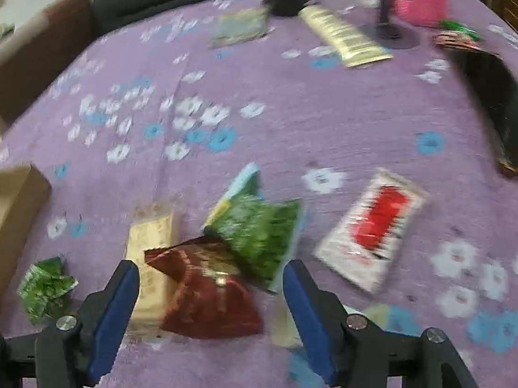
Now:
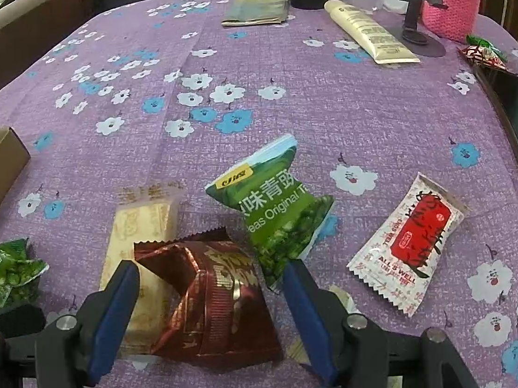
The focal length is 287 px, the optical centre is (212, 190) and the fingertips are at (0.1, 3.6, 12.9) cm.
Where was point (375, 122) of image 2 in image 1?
[344, 124]
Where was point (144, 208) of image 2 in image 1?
[152, 222]
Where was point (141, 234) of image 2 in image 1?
[150, 243]
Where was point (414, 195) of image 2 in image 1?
[374, 188]
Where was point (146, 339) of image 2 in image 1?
[157, 323]
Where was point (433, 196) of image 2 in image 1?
[392, 187]
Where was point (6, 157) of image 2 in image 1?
[31, 190]
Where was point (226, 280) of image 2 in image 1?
[212, 271]
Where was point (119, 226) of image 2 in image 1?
[133, 239]
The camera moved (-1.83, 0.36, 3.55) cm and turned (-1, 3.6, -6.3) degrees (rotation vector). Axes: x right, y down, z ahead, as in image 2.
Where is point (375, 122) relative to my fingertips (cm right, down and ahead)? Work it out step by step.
Match in image 1: (344, 124)
Lens distortion: too large to triangulate
Depth by eye ~ 16.9 cm
Right of the camera ~ 11.2 cm
Down from the camera ~ -4.7 cm
From the fingertips = (right, down, depth) - fingertips = (11.2, -4.7, 16.9) - (0.1, 3.6, 12.9) = (11.1, -8.3, 4.0) cm
Between the fingers? no
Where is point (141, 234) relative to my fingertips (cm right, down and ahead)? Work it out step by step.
Match in image 1: (150, 243)
Lens distortion: too large to triangulate
Depth by eye ~ 14.4 cm
Right of the camera ~ -3.7 cm
Down from the camera ~ 2.3 cm
From the fingertips = (right, down, depth) - fingertips = (-3.7, 2.3, 14.4) - (0.1, 3.6, 12.9) = (-3.8, -1.3, 1.5) cm
Between the fingers? no
